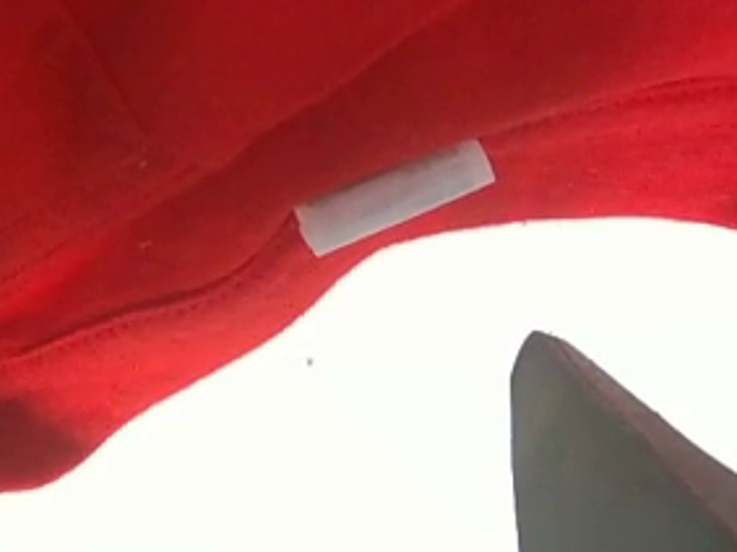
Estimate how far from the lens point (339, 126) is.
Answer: About 6.0 inches.
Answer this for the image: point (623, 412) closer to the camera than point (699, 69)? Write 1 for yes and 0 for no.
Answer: 1
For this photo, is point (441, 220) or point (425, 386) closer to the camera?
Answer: Closer: point (441, 220)
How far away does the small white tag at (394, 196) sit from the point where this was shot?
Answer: The camera is 6.3 inches from the small white tag at (394, 196).
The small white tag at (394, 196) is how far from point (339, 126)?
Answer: That's roughly 0.6 inches.
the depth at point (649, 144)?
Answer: About 6.7 inches from the camera.
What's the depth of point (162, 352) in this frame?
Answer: Around 6.6 inches.
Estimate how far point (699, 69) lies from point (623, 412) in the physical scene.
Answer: Around 2.5 inches.
